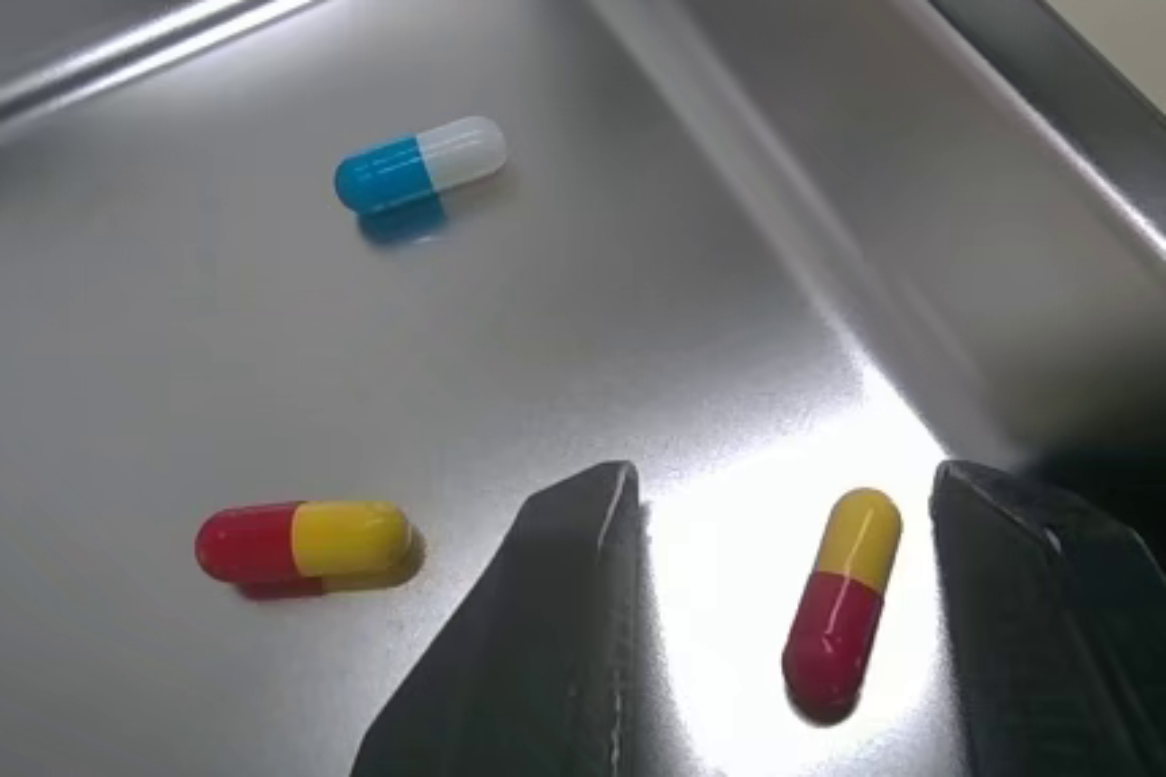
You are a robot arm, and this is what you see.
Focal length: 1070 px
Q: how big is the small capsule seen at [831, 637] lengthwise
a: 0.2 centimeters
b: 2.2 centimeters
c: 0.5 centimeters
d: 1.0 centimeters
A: b
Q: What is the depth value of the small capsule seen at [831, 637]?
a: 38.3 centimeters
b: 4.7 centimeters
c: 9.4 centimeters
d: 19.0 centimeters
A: c
